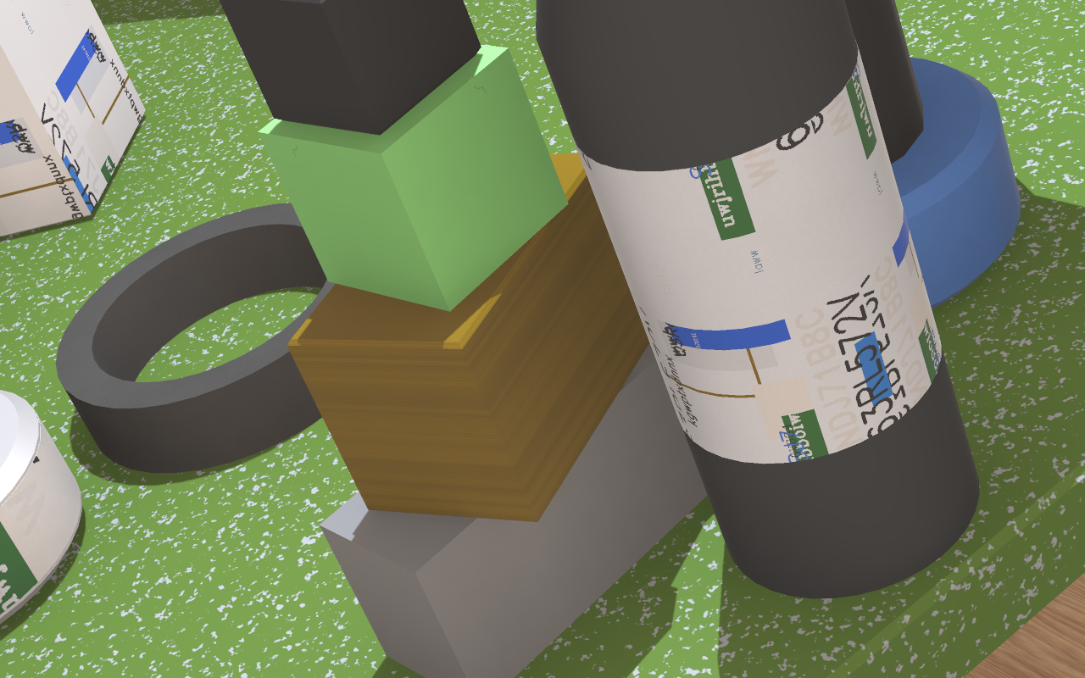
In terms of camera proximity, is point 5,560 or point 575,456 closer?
point 575,456

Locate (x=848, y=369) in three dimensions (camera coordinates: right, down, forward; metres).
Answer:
(0.063, 0.006, 0.428)

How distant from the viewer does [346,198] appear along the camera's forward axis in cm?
43.1

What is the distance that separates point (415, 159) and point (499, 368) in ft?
0.156

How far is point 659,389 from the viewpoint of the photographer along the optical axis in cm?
48.6

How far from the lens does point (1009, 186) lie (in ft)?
1.775

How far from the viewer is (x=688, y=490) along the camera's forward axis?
50.0 centimetres

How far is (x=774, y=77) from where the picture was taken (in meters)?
0.392

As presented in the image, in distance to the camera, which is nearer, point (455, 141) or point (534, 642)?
point (455, 141)

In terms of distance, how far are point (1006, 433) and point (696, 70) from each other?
14.6 cm

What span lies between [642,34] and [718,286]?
0.187 ft

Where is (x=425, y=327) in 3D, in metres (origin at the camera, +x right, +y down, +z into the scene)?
(-0.024, -0.002, 0.431)

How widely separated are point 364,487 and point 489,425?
0.151 ft

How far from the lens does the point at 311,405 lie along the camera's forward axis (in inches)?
23.07

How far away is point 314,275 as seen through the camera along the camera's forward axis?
647 mm

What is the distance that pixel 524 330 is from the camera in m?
0.441

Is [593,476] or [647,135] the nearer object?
[647,135]
